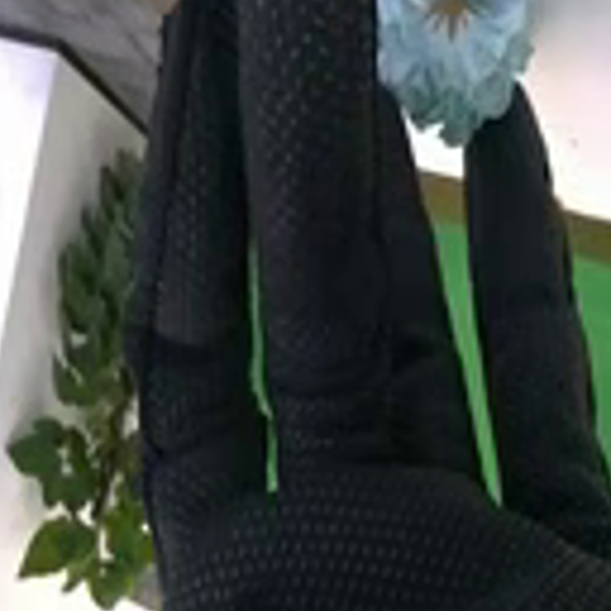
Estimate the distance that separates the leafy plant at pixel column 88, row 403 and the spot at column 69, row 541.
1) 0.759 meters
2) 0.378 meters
2

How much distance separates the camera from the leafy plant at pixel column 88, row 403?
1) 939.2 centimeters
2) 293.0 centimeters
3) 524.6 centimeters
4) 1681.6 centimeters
2

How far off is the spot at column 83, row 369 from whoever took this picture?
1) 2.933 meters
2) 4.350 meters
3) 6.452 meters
1

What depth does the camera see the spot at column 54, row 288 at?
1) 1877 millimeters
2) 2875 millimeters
2

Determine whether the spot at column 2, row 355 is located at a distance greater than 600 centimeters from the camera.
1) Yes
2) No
2

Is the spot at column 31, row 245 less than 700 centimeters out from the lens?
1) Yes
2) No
1

